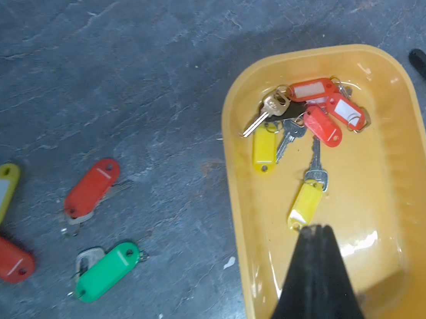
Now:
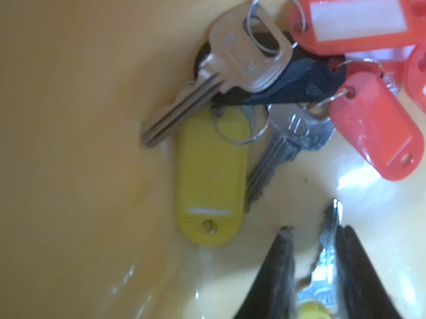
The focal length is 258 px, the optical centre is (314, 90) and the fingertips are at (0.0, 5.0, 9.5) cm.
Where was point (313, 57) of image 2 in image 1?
[296, 103]
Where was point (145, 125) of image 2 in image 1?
[244, 128]
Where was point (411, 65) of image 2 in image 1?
[328, 102]
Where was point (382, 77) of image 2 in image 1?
[320, 107]
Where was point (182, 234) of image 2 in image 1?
[255, 173]
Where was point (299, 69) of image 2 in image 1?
[292, 108]
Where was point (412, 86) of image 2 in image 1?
[330, 109]
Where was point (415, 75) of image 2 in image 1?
[330, 105]
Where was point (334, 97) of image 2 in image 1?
[303, 114]
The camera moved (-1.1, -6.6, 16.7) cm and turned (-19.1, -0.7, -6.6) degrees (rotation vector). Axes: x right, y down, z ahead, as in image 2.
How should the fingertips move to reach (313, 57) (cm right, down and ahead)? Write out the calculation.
Match in image 1: (296, 103)
Lens distortion: small, but non-square pixels can throw off triangulation
Depth: about 8.3 cm
Right of the camera = (x - centre x) * depth / focal length = (313 - 314) * 8.3 / 258 = 0.0 cm
Down from the camera = (y - centre y) * depth / focal length = (57 - 90) * 8.3 / 258 = -1.1 cm
Offset = (right, down, depth) - fingertips = (0.0, -1.1, 8.3) - (0.0, 5.0, 9.5) = (0.0, -6.1, -1.2) cm
Between the fingers? no
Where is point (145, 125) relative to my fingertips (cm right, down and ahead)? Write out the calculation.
Match in image 1: (244, 128)
Lens distortion: small
Corrected for the turn = (244, 128) rotated by (19.1, 0.7, 6.6) degrees = (248, 33)
Parallax in x = 248 - 145 = 103 px
Pixels from centre = 248 - 314 = -66 px
Depth = (focal length * move right - pixels from centre * move ahead) / parallax = (258 * (-1.1) - (-66) * 16.7) / 103 = (-283.8 - (-1102.2)) / 103 = 818.4 / 103 = 7.9 cm
Right of the camera = (x - centre x) * depth / focal length = (145 - 314) * 7.9 / 258 = -5.2 cm
Down from the camera = (y - centre y) * depth / focal length = (125 - 90) * 7.9 / 258 = 1.1 cm
Offset = (right, down, depth) - fingertips = (-5.2, 1.1, 7.9) - (0.0, 5.0, 9.5) = (-5.2, -3.9, -1.6) cm
Between the fingers? no
